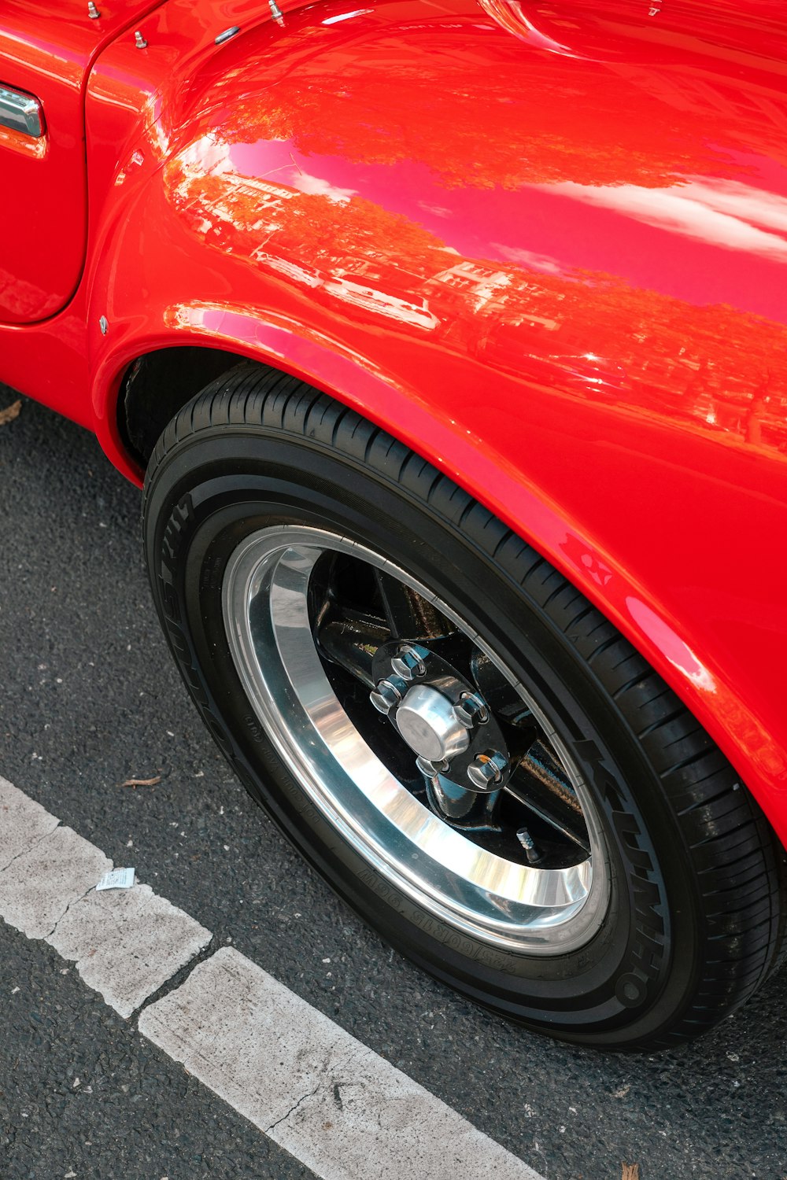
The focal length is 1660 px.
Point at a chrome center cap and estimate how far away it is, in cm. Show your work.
Pixel: (430, 724)
Edge pixels: (406, 693), (454, 755)
Span in pixels = √((454 - 406)² + (755 - 693)²) = 78 px
Physical span ≈ 6.2 cm
Depth = focal length · physical span / span in pixels = 1660 · 6.2 / 78 = 131.9 cm
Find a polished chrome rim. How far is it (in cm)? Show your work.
Pixel: (392, 759)
Edge pixels: (243, 543), (586, 939)
Span in pixels = √((586 - 243)² + (939 - 543)²) = 524 px
Physical span ≈ 42.7 cm
Depth = focal length · physical span / span in pixels = 1660 · 42.7 / 524 = 135.3 cm
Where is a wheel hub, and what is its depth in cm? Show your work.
Pixel: (439, 717)
Edge pixels: (380, 647), (499, 788)
Span in pixels = √((499 - 380)² + (788 - 647)²) = 185 px
Physical span ≈ 14.6 cm
Depth = focal length · physical span / span in pixels = 1660 · 14.6 / 185 = 131.0 cm
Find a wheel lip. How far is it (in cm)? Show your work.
Pixel: (371, 786)
Edge pixels: (226, 566), (555, 953)
Span in pixels = √((555 - 226)² + (953 - 566)²) = 508 px
Physical span ≈ 41.4 cm
Depth = focal length · physical span / span in pixels = 1660 · 41.4 / 508 = 135.3 cm
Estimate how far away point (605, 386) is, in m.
1.018
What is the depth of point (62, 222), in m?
1.322
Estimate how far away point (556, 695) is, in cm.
110.0
